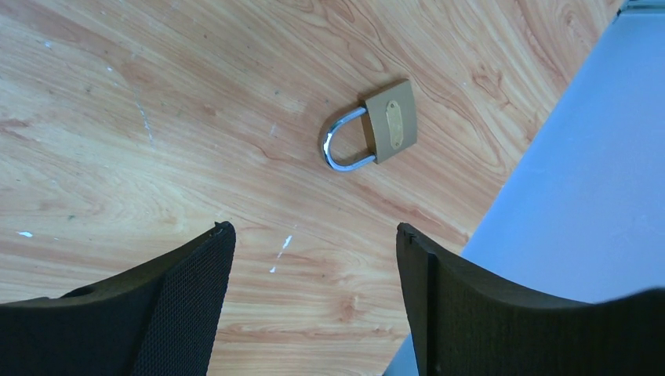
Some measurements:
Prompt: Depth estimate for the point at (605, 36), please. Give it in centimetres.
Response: Estimated at 51.6 cm.

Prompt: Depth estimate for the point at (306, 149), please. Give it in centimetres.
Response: Estimated at 29.4 cm.

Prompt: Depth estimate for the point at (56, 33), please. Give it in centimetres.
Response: Estimated at 18.4 cm.

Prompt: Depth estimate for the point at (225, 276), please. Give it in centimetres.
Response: Estimated at 13.3 cm.

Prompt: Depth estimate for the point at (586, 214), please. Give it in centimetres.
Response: Estimated at 46.4 cm.

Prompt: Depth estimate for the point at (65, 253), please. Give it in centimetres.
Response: Estimated at 23.1 cm.

